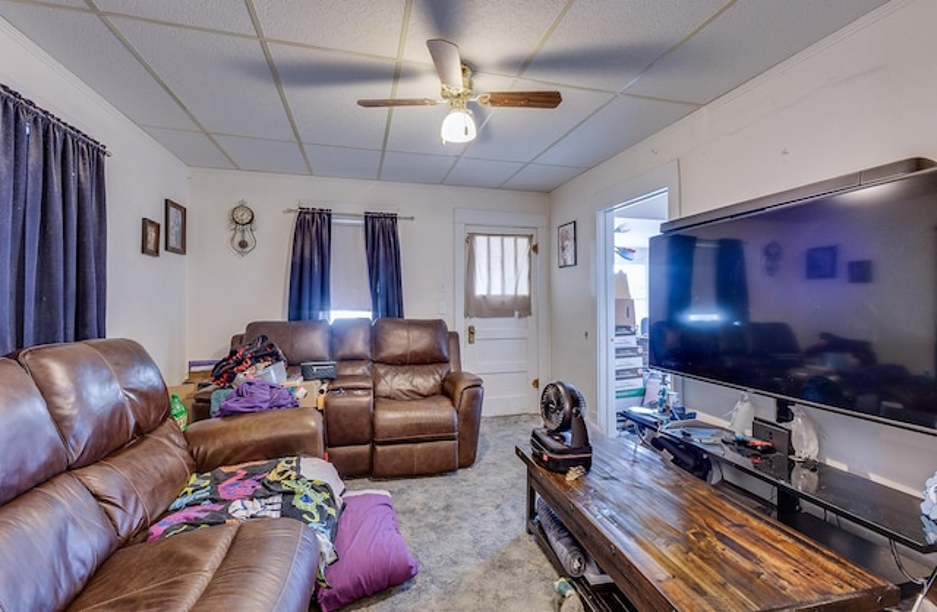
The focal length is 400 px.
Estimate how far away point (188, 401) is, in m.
2.875
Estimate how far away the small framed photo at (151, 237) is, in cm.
292.7
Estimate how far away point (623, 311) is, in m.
4.520
